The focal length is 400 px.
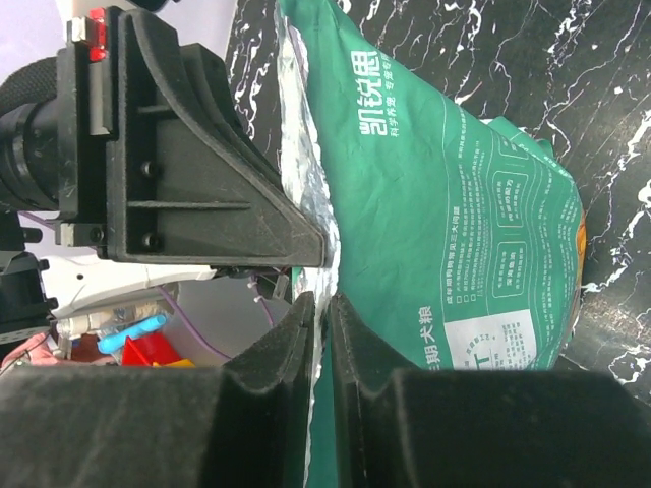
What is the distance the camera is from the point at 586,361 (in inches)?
15.96

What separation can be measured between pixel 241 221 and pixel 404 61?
17.18 inches

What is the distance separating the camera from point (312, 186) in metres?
0.148

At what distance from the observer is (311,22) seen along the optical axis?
0.159 meters

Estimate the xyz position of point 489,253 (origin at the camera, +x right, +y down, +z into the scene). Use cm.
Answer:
(8.3, 0.3, 20.1)

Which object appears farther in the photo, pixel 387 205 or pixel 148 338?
pixel 148 338

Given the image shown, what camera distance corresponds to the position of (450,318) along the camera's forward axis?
0.597 feet

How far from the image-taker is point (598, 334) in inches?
15.60

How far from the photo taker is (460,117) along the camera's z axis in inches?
7.64

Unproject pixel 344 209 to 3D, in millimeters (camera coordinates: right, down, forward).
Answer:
(7, -15, 157)

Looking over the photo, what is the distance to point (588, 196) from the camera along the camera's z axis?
0.392 metres

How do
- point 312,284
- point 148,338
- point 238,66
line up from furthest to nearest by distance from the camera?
point 148,338, point 238,66, point 312,284

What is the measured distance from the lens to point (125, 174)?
15.0 centimetres

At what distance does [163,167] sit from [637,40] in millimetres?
430

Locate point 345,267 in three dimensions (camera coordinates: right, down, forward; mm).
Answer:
(8, 8, 157)

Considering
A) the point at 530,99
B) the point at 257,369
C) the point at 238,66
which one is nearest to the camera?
the point at 257,369

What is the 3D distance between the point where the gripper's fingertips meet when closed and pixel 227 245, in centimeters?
4.2

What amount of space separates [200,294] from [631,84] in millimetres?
755

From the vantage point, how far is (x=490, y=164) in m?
0.206

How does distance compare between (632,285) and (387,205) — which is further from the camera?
(632,285)

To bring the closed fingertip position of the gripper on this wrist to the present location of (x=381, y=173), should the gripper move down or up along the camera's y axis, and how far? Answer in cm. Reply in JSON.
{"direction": "up", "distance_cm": 5.1}

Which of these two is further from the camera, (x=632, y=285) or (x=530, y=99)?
(x=530, y=99)

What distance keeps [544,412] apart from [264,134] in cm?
68.0

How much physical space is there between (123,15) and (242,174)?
0.075m

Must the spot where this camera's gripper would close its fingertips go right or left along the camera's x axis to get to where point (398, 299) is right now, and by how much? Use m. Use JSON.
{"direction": "right", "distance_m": 0.032}

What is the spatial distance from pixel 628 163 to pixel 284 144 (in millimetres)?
372

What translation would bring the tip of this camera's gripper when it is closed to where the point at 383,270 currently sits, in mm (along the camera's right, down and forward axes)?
(25, -10, 16)
